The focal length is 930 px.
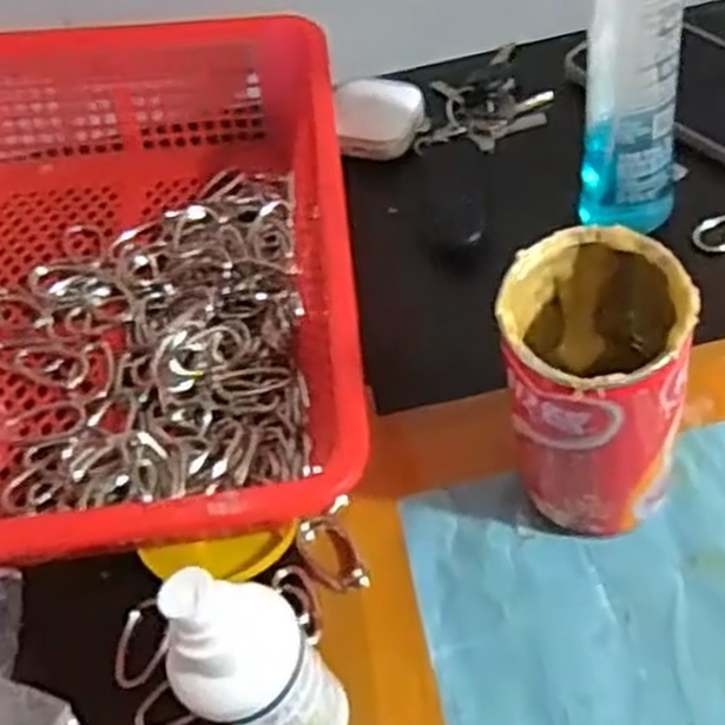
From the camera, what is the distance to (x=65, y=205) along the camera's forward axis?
52.6 cm

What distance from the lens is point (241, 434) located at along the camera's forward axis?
0.41 m

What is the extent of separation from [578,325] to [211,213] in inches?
8.75

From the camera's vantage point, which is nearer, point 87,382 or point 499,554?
point 499,554

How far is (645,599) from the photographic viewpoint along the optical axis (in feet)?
1.18

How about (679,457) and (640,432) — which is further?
(679,457)

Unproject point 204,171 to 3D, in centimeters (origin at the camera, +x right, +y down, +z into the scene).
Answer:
(-8.7, -10.8, 53.5)

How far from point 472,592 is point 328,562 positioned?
0.197ft

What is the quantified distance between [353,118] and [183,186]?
0.10 meters

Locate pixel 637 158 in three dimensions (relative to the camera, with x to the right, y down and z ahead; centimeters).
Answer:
(12.8, -9.5, 41.5)

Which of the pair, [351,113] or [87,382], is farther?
[351,113]

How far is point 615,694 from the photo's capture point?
342 mm

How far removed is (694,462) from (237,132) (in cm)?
31.4

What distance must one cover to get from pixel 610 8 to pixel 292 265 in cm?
19.2

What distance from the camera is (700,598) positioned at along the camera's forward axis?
0.35m

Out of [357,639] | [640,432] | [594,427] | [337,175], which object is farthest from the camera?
[337,175]

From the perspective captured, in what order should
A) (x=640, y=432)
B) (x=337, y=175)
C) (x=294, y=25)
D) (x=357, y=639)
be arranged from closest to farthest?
(x=640, y=432)
(x=357, y=639)
(x=337, y=175)
(x=294, y=25)

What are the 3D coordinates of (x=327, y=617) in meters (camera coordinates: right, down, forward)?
(-0.012, 0.099, 0.384)

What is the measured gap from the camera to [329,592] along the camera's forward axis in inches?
15.29

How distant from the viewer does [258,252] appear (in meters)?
0.47

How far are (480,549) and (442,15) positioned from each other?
0.34 metres

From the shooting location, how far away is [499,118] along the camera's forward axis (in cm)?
51.5

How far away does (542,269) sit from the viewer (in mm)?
322
